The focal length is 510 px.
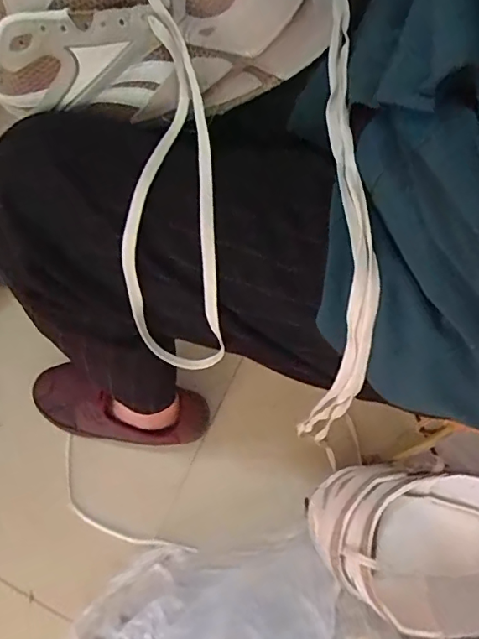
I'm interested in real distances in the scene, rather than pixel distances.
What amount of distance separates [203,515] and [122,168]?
48.8 centimetres

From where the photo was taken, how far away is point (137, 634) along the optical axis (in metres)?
0.583

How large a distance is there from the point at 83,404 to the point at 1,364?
264mm

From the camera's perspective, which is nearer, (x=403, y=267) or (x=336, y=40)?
(x=403, y=267)

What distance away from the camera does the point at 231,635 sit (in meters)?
0.547

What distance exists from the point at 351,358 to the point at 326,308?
0.138 feet

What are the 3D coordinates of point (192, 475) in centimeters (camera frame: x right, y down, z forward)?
(-6.3, 20.9, 71.3)

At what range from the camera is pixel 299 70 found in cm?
37.7

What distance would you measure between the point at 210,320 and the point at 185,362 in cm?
8.6

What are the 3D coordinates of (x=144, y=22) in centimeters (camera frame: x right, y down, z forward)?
(-6.4, -20.0, 33.3)

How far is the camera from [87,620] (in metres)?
0.649

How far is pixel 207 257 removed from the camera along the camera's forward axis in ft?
1.091

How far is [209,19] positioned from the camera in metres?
0.346

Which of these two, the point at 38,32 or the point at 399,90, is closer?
the point at 399,90

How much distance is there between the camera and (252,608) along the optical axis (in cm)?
56.8

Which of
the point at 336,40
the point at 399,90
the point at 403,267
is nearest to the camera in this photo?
the point at 399,90

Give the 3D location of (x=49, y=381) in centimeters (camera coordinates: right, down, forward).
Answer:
(-26.5, 8.5, 73.4)

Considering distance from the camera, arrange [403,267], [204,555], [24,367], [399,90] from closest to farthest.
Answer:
[399,90] < [403,267] < [204,555] < [24,367]

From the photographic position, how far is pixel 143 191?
32.9 cm

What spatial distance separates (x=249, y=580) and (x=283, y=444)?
183mm

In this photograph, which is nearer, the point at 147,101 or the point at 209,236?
the point at 209,236

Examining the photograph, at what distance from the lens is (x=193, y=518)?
702mm

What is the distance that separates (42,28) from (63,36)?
0.013 m
